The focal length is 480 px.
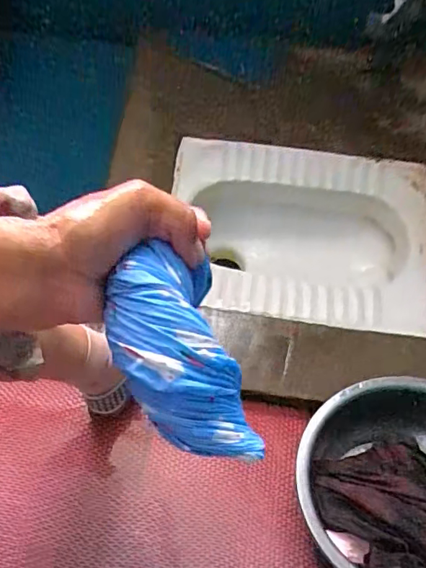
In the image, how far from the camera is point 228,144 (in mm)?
1067

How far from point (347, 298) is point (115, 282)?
0.64 meters

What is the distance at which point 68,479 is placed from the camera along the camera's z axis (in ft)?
2.27

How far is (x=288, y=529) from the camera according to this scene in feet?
2.19

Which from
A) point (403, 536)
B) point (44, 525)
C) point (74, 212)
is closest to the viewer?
point (74, 212)

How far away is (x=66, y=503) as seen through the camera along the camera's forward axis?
0.67 metres

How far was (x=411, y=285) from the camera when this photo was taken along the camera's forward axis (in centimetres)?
88.8

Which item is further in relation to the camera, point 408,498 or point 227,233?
point 227,233

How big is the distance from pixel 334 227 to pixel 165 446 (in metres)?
0.53

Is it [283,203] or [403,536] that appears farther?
[283,203]

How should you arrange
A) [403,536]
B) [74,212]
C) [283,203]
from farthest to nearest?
[283,203]
[403,536]
[74,212]

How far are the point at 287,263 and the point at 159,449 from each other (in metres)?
0.50

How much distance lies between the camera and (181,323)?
279 millimetres

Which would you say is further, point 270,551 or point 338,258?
point 338,258

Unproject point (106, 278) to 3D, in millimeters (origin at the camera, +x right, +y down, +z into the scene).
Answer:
(-64, 0, 293)

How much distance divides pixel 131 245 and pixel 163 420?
0.344ft

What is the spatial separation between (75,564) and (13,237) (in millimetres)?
562

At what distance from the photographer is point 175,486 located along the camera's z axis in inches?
27.56

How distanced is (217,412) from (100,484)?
1.636ft

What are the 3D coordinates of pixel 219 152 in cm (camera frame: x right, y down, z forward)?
(0.4, -22.6, 104.9)

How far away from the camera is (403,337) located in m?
0.85

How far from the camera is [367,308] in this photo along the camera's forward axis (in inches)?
33.94

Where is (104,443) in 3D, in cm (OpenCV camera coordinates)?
(-17.6, 25.3, 72.3)
